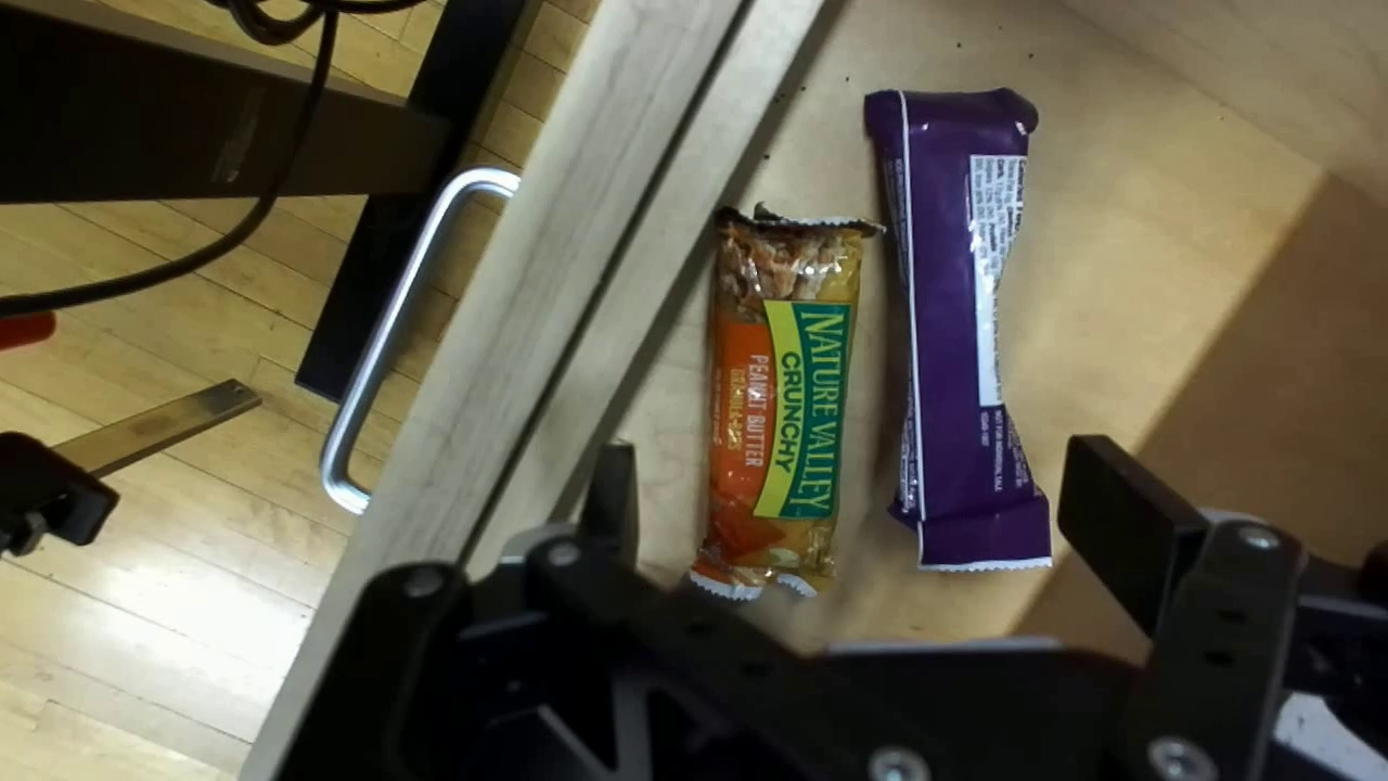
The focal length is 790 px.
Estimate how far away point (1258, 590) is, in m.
0.095
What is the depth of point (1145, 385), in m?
0.260
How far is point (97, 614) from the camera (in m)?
1.054
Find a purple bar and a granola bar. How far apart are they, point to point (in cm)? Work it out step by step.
Purple bar: pixel (964, 325), depth ≈ 22.2 cm
Granola bar: pixel (781, 400), depth ≈ 23.3 cm
Gap across the image ≈ 5.4 cm
Depth gap = 23.3 − 22.2 = 1.1 cm
Distance = √(gap across the image² + depth gap²) = √(5.4² + 1.1²) = 5.5 cm
